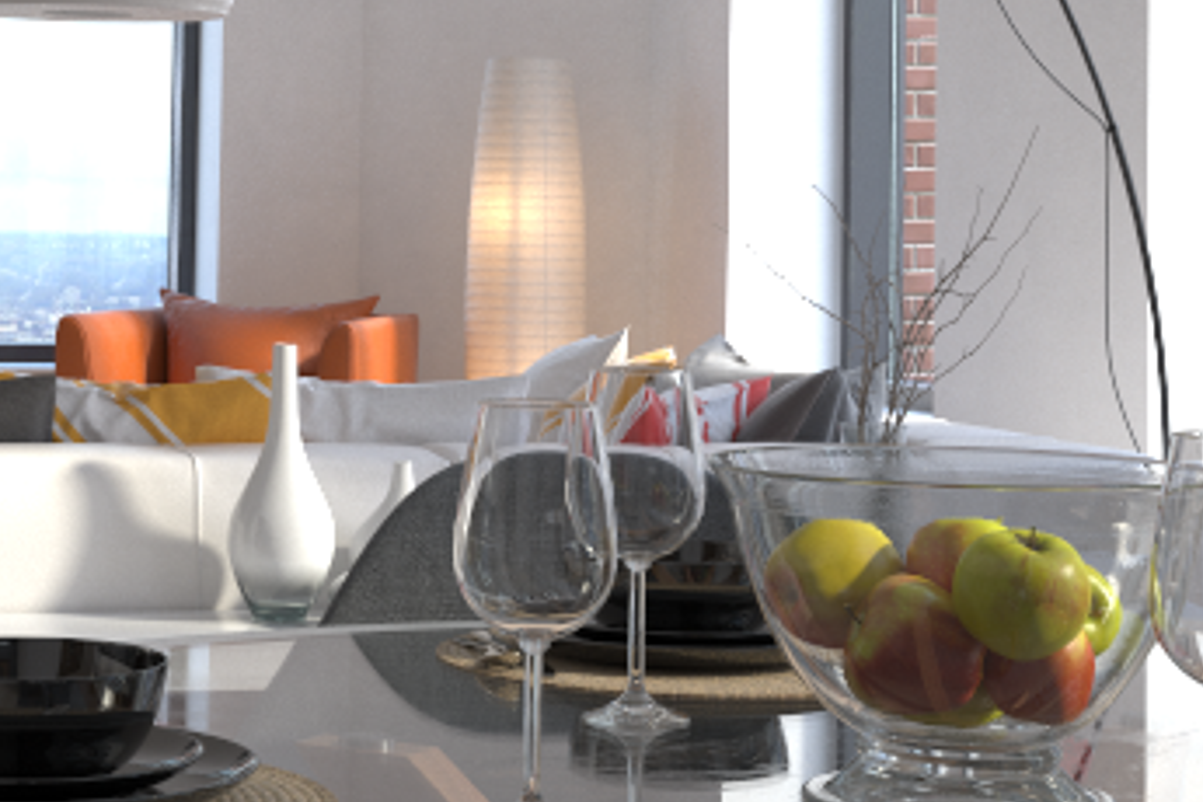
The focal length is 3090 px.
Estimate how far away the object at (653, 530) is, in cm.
196.0
